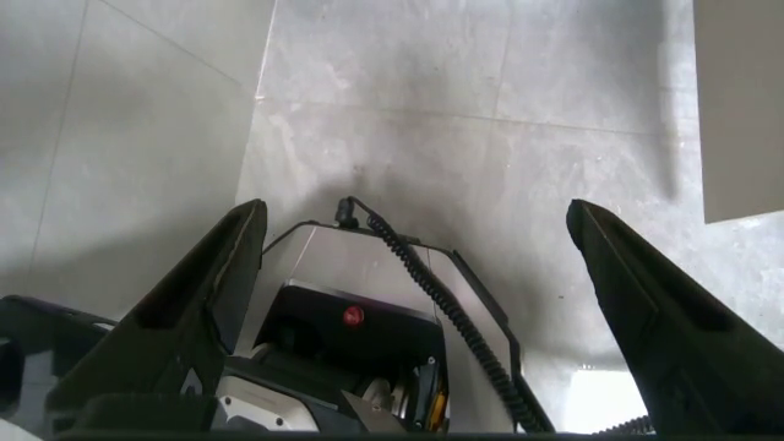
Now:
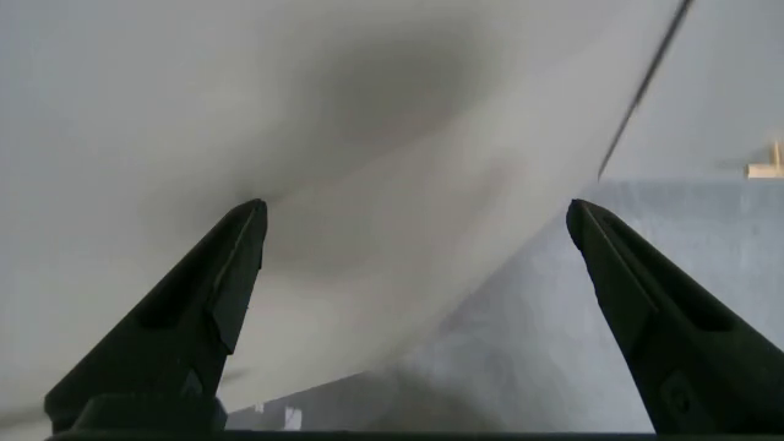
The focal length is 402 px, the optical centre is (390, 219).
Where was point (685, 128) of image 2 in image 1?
out of view
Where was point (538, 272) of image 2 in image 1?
[609, 79]
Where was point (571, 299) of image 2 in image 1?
[638, 102]
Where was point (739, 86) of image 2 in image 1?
out of view
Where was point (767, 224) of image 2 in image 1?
out of view
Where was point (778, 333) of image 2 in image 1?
out of view
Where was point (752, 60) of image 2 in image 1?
out of view
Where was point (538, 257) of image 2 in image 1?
[611, 65]
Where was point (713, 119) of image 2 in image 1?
out of view
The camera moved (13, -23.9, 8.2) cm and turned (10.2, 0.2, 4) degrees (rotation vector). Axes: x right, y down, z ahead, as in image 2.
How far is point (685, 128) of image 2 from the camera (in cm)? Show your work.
In image 1: out of view, so can't triangulate
Depth: about 41.2 cm
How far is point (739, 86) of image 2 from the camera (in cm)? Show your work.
In image 1: out of view, so can't triangulate
Depth: about 33.8 cm
